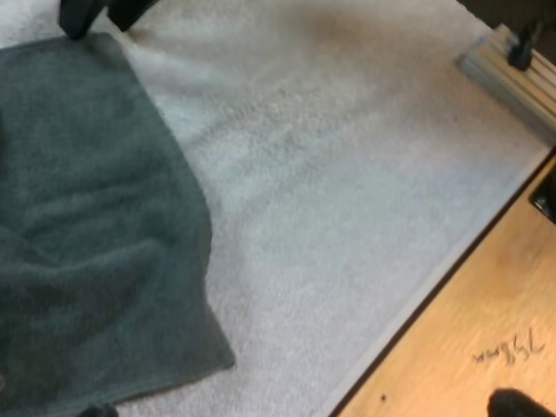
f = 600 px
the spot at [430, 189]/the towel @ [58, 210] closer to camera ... The towel @ [58, 210]
